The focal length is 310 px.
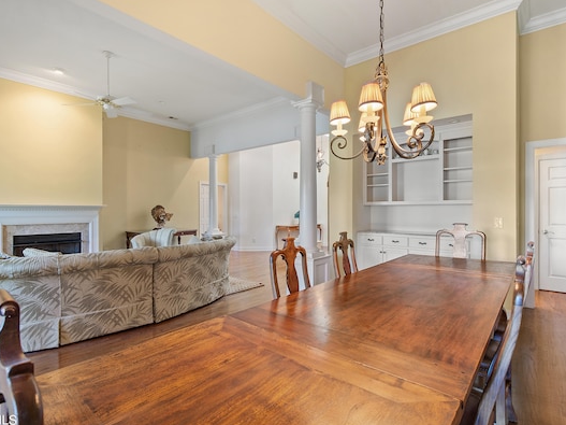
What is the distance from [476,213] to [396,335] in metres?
3.26

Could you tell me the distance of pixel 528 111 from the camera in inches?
165

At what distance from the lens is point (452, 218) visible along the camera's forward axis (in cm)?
469

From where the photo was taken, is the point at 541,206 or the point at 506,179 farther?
the point at 541,206

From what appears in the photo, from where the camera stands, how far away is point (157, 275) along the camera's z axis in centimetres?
326

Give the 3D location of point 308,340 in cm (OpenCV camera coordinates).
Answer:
(10, 49, 122)

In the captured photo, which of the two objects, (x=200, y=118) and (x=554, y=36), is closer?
(x=554, y=36)

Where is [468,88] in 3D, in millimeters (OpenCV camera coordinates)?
(2235, -1494, 3928)

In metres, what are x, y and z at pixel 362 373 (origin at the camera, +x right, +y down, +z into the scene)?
(0.24, 0.50, 0.98)

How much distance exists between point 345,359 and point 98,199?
19.3 ft

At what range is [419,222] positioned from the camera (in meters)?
4.95

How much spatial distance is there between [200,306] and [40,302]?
165 cm

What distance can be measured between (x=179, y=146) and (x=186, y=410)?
25.2 ft

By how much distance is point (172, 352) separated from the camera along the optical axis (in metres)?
1.08

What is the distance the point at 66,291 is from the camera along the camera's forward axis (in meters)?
2.69

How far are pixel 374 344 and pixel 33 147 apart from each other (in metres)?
5.89

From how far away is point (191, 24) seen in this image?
257 centimetres

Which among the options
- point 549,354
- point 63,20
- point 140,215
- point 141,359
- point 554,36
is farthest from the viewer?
point 140,215

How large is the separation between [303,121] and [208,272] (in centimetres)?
227

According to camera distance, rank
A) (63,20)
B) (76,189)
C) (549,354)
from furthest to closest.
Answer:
(76,189) > (63,20) > (549,354)

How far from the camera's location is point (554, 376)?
2.42 meters

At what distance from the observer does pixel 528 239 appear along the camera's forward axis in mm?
4180

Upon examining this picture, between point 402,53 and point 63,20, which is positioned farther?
point 402,53
